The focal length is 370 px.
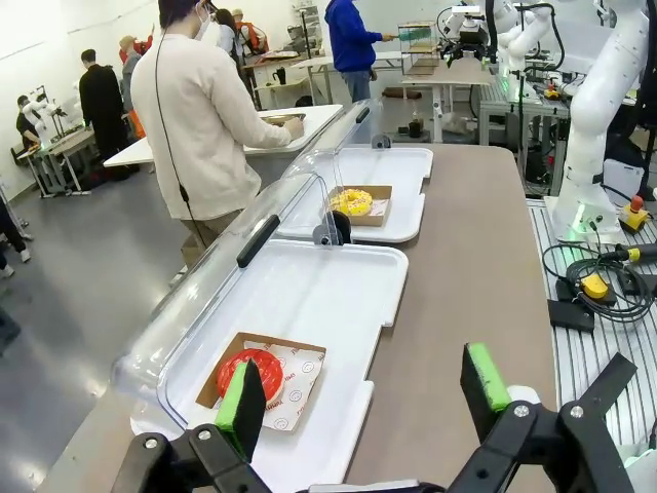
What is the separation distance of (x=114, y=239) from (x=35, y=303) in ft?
2.895

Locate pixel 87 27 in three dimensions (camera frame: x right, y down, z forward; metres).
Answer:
(-3.652, -3.424, 4.092)

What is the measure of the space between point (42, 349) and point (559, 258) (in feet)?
8.685

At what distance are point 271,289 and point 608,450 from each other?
60.7 cm

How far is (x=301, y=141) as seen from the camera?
1316mm

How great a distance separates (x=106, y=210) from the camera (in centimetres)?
332.6

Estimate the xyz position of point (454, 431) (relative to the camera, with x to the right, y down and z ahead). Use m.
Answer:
(0.154, 0.218, 0.395)

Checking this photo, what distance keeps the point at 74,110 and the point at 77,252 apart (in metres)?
2.812

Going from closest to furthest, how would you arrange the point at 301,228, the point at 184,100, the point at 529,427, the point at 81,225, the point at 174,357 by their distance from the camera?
the point at 529,427
the point at 174,357
the point at 301,228
the point at 184,100
the point at 81,225

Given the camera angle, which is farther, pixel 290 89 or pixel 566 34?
pixel 290 89

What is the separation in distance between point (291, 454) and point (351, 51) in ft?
8.734

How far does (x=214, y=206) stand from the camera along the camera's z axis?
106.0 centimetres

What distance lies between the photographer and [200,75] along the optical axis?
841 millimetres

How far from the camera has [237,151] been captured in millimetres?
1044

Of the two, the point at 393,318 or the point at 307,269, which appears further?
the point at 307,269

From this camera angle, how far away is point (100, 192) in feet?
12.415

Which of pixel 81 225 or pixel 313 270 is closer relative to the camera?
pixel 313 270

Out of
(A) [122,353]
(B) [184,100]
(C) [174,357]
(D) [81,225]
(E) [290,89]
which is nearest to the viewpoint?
(C) [174,357]

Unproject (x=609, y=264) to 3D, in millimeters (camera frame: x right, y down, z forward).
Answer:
(699, 32, 734)

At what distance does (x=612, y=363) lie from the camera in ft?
1.746

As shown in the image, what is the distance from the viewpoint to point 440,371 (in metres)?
0.470

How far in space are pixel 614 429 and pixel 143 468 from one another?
696 mm

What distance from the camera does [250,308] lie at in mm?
616
